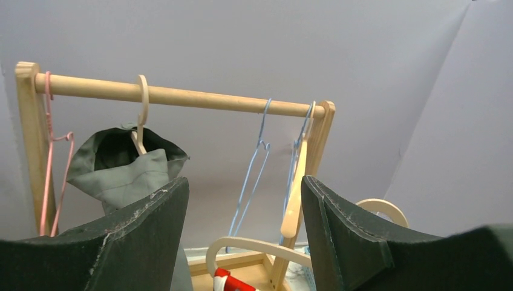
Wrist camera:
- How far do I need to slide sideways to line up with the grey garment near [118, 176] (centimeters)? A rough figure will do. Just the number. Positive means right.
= -21
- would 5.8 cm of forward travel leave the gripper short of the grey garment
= Yes
